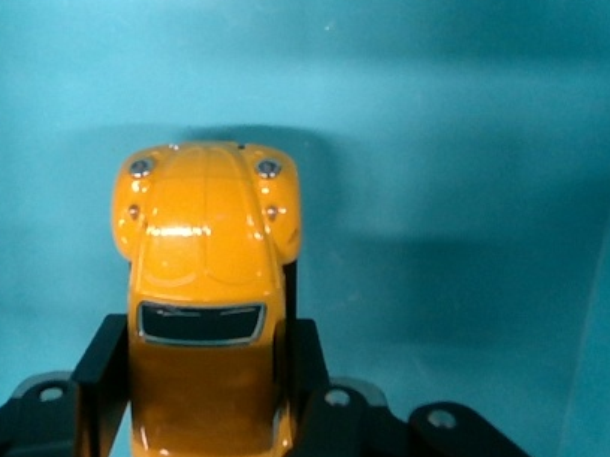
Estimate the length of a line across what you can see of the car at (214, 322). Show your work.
True size: about 3.6 cm
Edges: (127, 322), (284, 322)
Apparent size = 284 - 127 = 157 px
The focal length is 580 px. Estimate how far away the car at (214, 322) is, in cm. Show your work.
Depth = focal length * true size / apparent size = 580 * 3.6 / 157 = 13.3 cm
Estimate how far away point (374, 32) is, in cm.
16.7
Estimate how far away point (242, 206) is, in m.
0.135
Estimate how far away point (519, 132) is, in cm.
16.8
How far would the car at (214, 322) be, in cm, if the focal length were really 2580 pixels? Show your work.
Depth = focal length * true size / apparent size = 2580 * 3.6 / 157 = 59.2 cm
